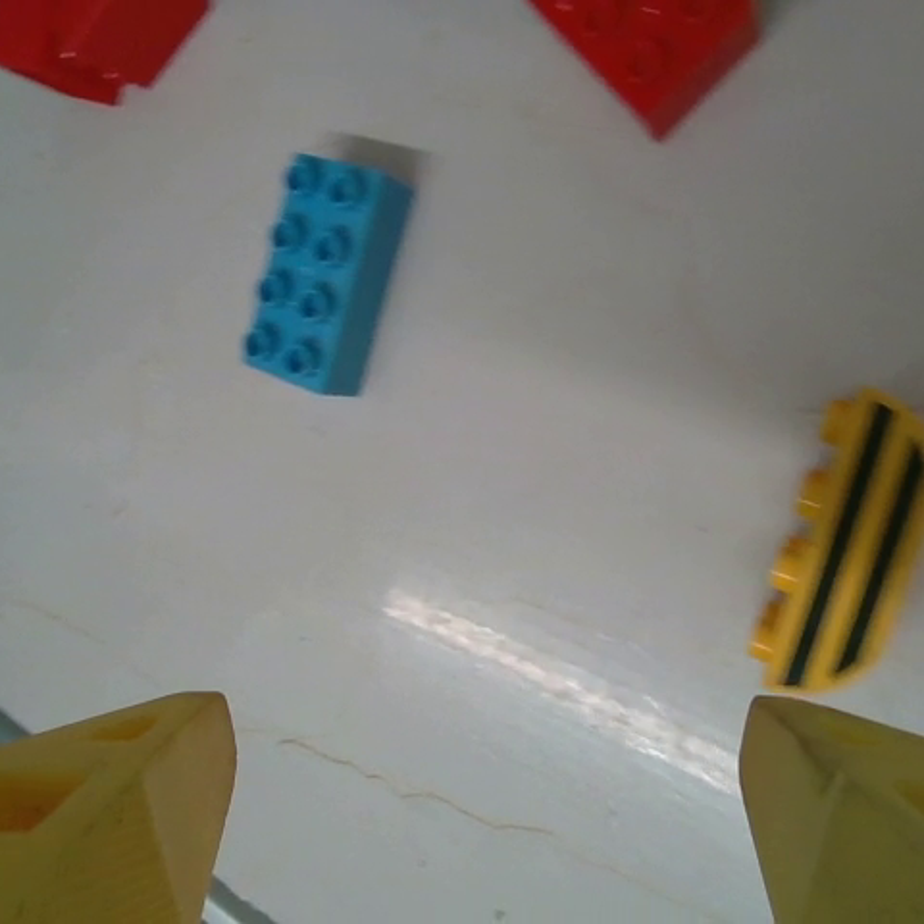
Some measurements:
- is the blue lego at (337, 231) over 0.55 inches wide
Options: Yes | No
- Yes
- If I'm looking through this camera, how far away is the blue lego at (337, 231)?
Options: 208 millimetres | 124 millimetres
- 208 millimetres
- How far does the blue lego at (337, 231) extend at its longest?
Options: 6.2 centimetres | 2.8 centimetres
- 6.2 centimetres
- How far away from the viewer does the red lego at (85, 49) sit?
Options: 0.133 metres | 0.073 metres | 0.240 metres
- 0.240 metres
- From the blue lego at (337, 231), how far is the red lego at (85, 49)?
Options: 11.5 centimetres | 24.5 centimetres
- 11.5 centimetres
